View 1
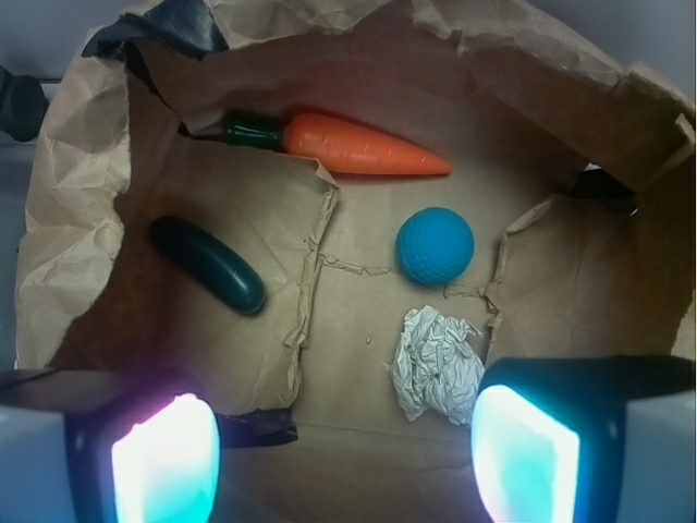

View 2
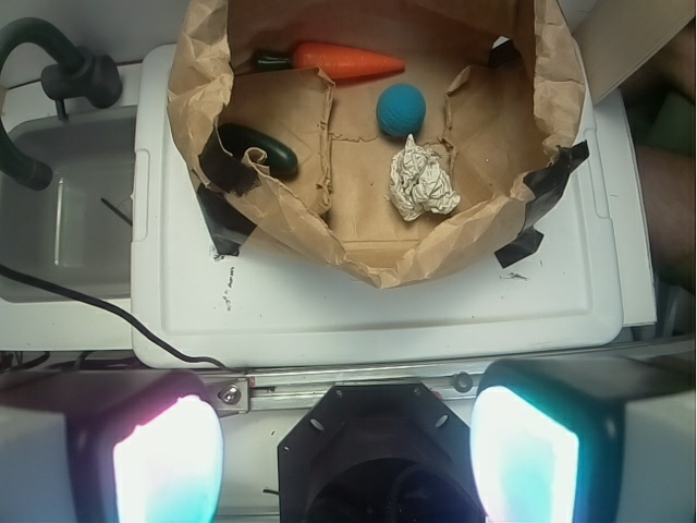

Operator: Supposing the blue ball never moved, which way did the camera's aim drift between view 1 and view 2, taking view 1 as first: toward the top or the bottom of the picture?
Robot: The bottom.
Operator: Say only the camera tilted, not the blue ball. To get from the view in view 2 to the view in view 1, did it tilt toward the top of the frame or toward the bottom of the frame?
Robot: Toward the top of the frame.
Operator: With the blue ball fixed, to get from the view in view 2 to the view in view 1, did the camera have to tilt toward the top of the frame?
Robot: Yes.
